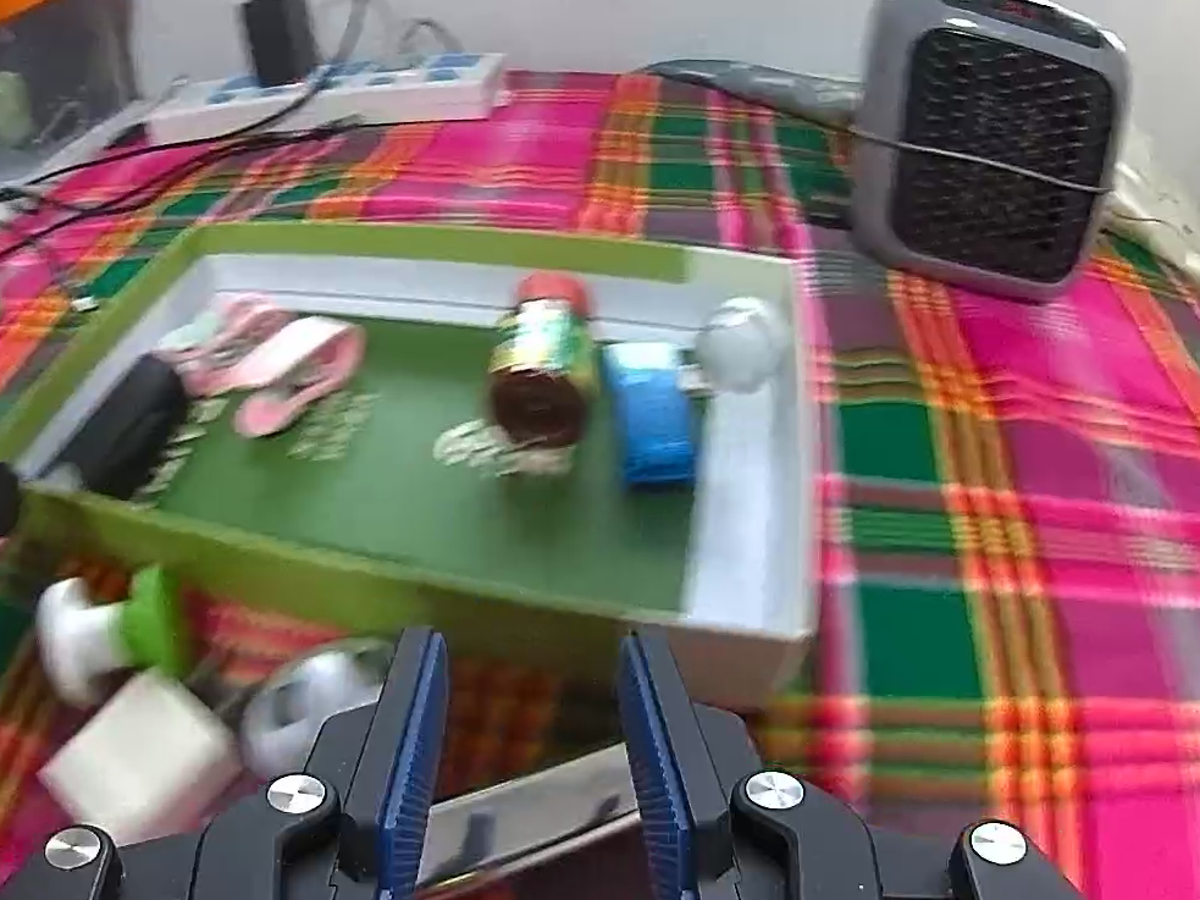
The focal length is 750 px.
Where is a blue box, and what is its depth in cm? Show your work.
Pixel: (651, 412)
Opposite edges: (614, 420), (693, 410)
Size in pixels = sqrt((693 - 614)**2 + (420 - 410)**2) = 80 px
Real size ~ 2.4 cm
Distance from the camera = focal length * real size / size in pixels = 750 * 2.4 / 80 = 22.5 cm
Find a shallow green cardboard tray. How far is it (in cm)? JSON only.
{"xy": [410, 589], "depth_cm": 16.2}
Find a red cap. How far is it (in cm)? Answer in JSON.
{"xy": [554, 291], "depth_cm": 23.5}
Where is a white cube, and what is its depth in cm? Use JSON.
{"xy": [142, 760], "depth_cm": 14.5}
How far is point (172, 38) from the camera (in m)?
0.558
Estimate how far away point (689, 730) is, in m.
0.091
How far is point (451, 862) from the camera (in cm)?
13.9
